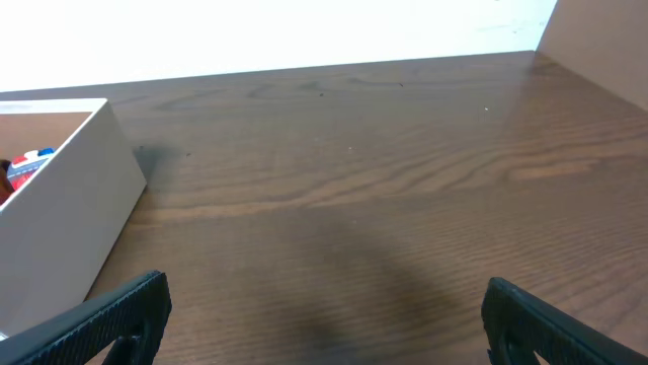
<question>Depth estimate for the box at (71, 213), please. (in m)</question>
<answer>0.238 m</answer>
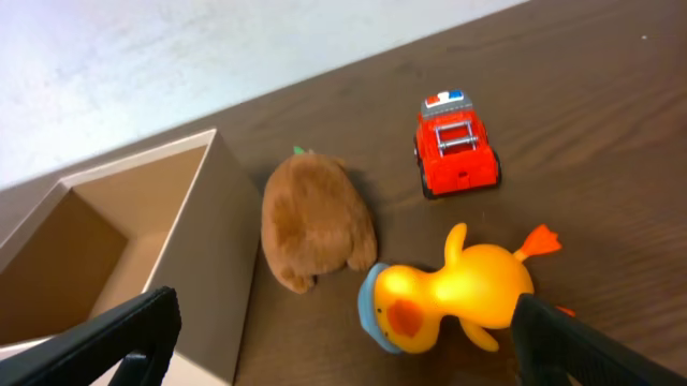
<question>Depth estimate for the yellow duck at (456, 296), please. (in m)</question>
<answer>0.199 m</answer>
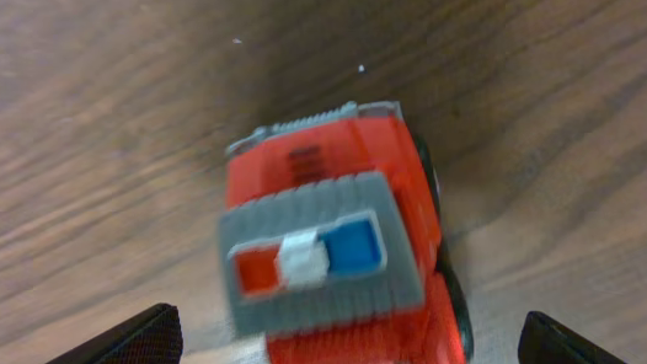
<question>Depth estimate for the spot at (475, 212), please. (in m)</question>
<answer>0.139 m</answer>
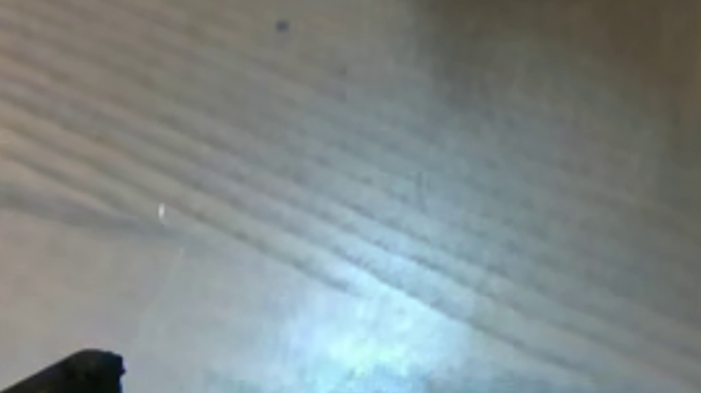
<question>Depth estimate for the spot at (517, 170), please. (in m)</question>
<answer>0.229 m</answer>
